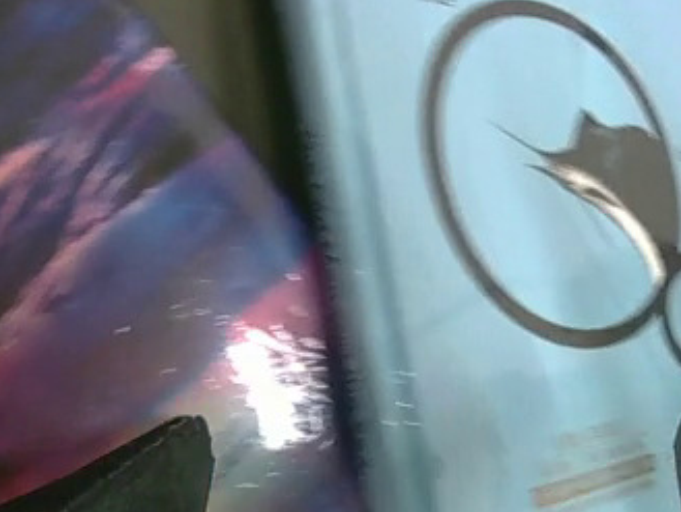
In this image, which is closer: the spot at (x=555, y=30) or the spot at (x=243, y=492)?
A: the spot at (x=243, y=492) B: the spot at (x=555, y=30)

A

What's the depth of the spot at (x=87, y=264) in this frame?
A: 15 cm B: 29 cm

A

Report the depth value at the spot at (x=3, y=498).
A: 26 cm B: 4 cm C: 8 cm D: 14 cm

D

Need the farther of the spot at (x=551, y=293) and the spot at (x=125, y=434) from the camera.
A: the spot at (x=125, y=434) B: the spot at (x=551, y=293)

B

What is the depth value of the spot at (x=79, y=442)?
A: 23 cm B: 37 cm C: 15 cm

C

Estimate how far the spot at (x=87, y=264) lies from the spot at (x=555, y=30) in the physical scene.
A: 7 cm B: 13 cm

B

